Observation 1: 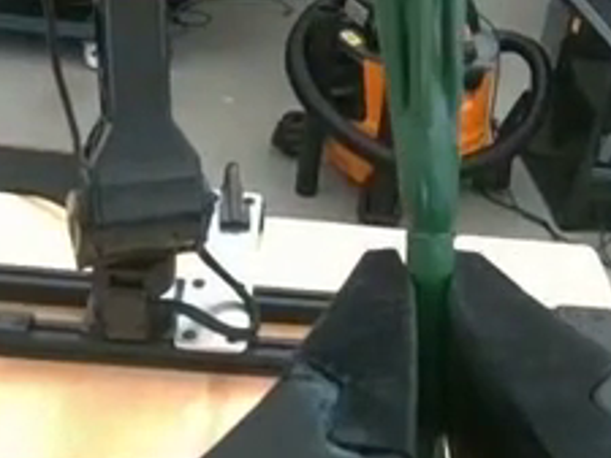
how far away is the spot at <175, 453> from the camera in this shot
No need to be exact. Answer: approximately 0.6 m
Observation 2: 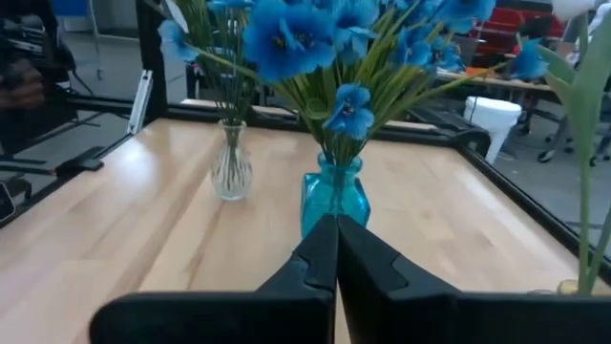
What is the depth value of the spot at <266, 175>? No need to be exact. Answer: approximately 0.5 m
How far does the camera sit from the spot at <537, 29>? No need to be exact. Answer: approximately 3.9 m
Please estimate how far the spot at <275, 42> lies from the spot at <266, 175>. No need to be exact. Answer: approximately 0.4 m
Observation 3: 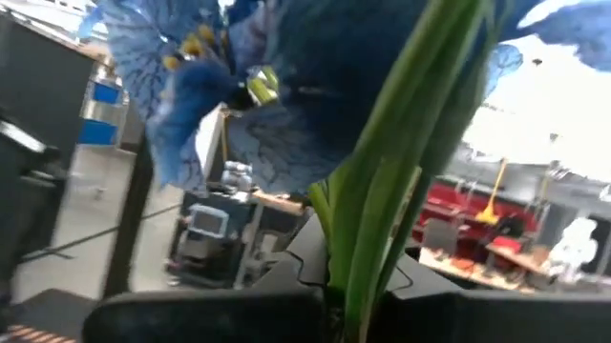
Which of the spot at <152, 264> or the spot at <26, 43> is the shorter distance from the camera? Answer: the spot at <26, 43>
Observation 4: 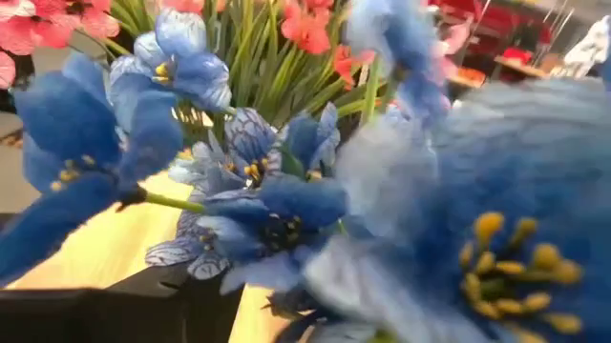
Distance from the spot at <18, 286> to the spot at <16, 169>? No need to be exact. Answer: approximately 0.2 m
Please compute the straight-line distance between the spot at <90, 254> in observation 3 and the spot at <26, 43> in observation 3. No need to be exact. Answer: approximately 1.8 m
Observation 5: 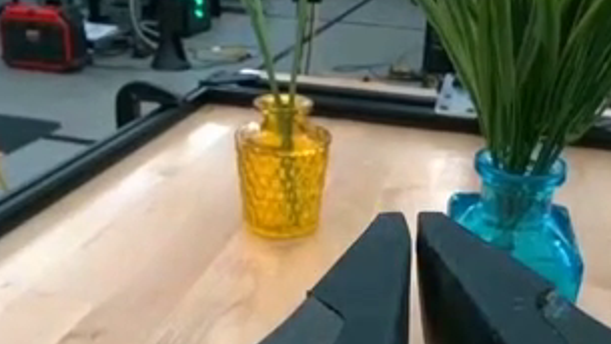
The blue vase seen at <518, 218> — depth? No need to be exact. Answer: approximately 0.3 m
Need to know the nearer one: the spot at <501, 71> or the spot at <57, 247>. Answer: the spot at <501, 71>
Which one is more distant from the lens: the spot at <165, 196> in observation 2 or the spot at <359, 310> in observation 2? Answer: the spot at <165, 196> in observation 2
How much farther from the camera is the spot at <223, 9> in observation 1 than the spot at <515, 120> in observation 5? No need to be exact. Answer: 3.0 m
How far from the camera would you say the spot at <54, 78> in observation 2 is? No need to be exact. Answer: approximately 0.7 m
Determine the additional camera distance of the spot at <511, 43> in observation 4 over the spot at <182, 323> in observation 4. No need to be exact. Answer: approximately 3.9 m
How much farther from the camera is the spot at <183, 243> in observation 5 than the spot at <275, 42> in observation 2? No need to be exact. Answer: 0.4 m
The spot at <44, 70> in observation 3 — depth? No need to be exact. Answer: approximately 2.1 m
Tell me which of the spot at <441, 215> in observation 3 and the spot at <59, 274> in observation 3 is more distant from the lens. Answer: the spot at <441, 215> in observation 3
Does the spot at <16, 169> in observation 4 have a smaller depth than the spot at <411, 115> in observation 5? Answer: yes
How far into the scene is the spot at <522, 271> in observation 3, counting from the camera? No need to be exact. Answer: approximately 3.5 m
